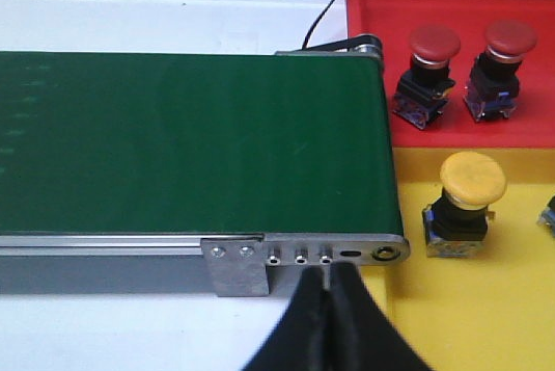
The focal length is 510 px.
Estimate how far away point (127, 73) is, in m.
0.35
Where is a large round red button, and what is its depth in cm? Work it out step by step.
Pixel: (435, 43)
Opposite edges: (410, 43), (460, 43)
Span in the image = 460 − 410 = 50 px
Physical span ≈ 3.6 cm
Distance from the camera = focal length × physical span ÷ span in the image = 510 × 3.6 ÷ 50 = 36.7 cm
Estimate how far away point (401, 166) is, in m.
0.38
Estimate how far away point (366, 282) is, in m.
0.30
